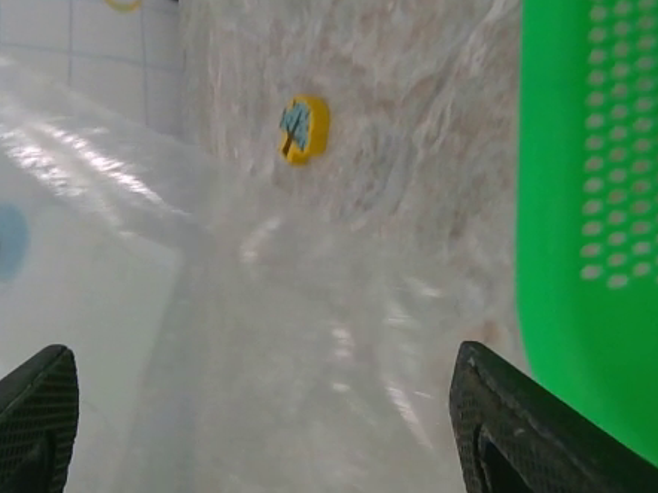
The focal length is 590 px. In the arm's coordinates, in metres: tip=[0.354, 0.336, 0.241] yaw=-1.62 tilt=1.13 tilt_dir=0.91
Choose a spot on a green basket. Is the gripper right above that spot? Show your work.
Green basket: pixel (618, 292)
Going straight down, the gripper lands: right of the image
Error right in the image ≈ -0.031 m
Error up in the image ≈ -0.001 m
Image right, in the arm's axes = (cos(yaw), sin(yaw)) = (cos(-1.62), sin(-1.62)) = (-0.049, -0.999)
Image up, in the arm's axes = (-sin(yaw), cos(yaw)) = (0.999, -0.049)
Move = error right * image right + error up * image up = -0.031 * (-0.049, -0.999) + (-0.001) * (0.999, -0.049) = (0.001, 0.031) m
Target = tip + move = (0.354, 0.336) + (0.001, 0.031) = (0.355, 0.367) m
Distance to move = sqrt(0.001^2 + 0.031^2) = 0.031 m
Lined up (within 0.02 m)? 0.031 >= 0.02, so no
